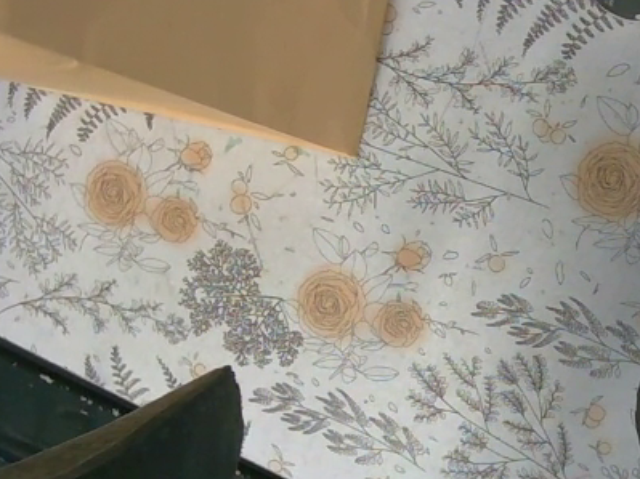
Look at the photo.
Measured from the camera, pixel (629, 64) is 35.2 cm away.
Pixel (180, 258) is at a depth of 43.3 cm.
Relative to the camera, pixel (382, 430) sits at a depth of 39.6 cm.
